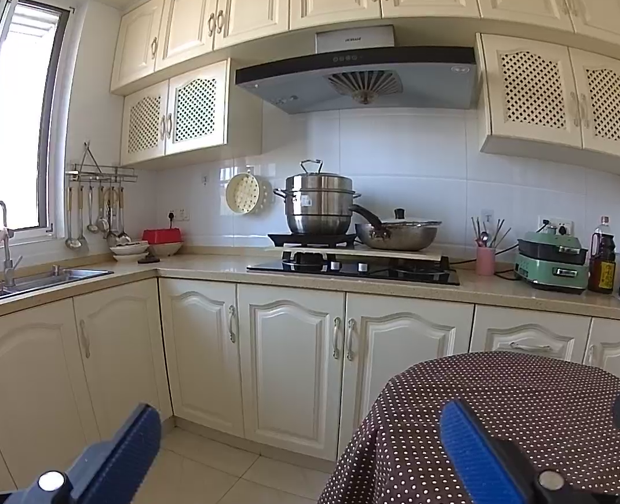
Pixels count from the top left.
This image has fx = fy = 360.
What is the depth value of the brown dotted cloth at <515, 381>?

The distance between the lens and the brown dotted cloth at <515, 381> is 54.2 centimeters.

What is the depth value of the surface at <357, 185>?

The distance between the lens and the surface at <357, 185> is 165.3 centimeters.

What is the depth value of the surface at <503, 475>?

The distance between the lens and the surface at <503, 475> is 7.3 centimeters.

What is the depth value of the surface at <280, 333>?

The distance between the lens and the surface at <280, 333> is 122.0 centimeters.

What is the depth value of the surface at <420, 372>?

The distance between the lens and the surface at <420, 372> is 60.7 centimeters.

